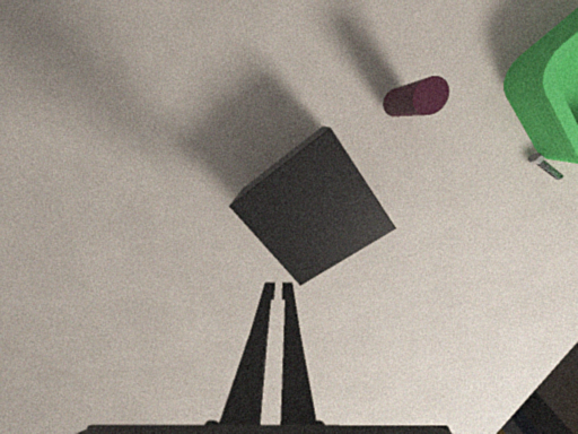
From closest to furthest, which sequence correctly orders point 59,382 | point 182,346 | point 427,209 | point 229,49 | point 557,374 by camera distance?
point 229,49
point 427,209
point 182,346
point 59,382
point 557,374

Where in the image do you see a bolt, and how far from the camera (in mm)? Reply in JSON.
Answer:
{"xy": [544, 165], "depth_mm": 205}

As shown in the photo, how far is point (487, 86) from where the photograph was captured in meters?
0.190

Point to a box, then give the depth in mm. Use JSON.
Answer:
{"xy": [313, 207], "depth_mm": 178}

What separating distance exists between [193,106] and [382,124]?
0.163 meters

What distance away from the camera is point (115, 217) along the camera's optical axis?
0.242 m

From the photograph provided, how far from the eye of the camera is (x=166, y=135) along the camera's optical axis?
0.210 meters

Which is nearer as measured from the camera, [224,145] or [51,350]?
[224,145]

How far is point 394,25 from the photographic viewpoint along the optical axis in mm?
177

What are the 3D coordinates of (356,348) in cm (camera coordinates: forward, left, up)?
(30.4, -8.7, -17.0)

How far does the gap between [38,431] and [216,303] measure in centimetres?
43.2

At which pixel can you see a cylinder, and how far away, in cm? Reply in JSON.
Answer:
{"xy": [418, 97], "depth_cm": 14.7}

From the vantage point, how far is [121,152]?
0.217 m

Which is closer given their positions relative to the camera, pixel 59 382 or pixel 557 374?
pixel 59 382

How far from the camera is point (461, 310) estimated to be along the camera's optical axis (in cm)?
27.7

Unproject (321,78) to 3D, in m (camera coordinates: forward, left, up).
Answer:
(0.191, -0.026, 0.112)

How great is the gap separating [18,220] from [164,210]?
0.516 ft

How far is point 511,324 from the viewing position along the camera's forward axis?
0.929ft

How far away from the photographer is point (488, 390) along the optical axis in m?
0.329

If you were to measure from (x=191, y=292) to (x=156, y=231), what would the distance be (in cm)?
8.3
